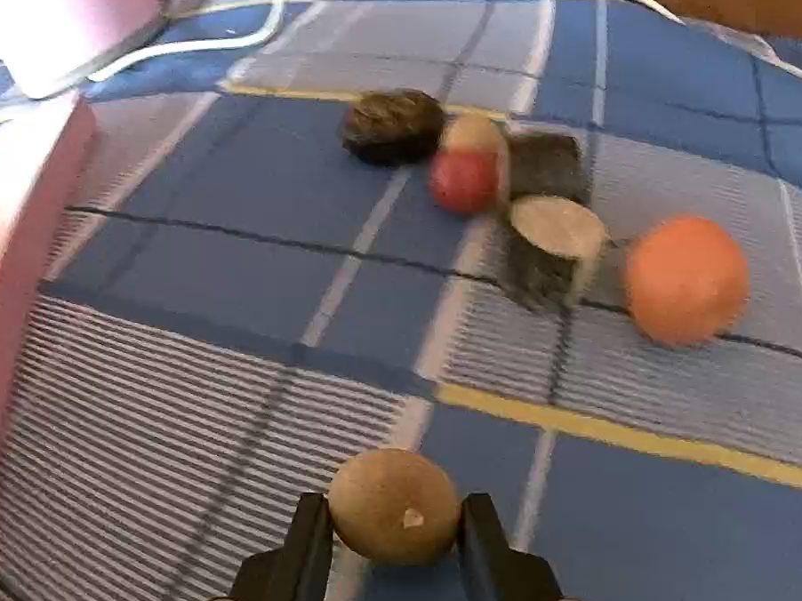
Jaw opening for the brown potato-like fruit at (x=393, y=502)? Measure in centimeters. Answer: 2.6cm.
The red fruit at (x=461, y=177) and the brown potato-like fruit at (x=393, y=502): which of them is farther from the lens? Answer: The red fruit.
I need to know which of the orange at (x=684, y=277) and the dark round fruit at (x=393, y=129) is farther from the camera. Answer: The dark round fruit.
